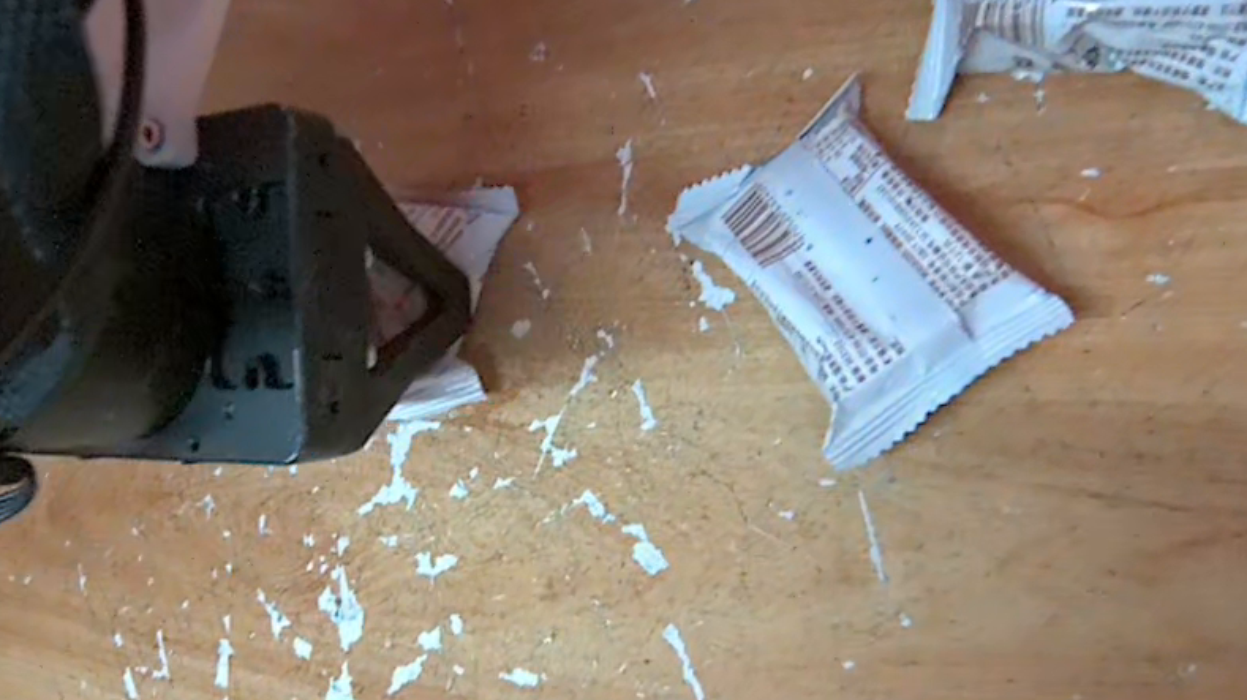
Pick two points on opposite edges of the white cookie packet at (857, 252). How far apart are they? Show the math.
Actual span: about 6.8 cm
Opposite edges: (787, 149), (956, 395)
Span in pixels = sqrt((956 - 787)^2 + (395 - 149)^2) = 298 px
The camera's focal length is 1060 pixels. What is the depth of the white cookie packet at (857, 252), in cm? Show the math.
Distance = focal length * actual span / span in pixels = 1060 * 6.8 / 298 = 24.2 cm
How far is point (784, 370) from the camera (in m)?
0.256
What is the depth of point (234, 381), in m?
0.229
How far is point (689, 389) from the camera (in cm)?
26.6
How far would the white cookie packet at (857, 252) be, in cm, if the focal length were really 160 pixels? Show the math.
Distance = focal length * actual span / span in pixels = 160 * 6.8 / 298 = 3.7 cm
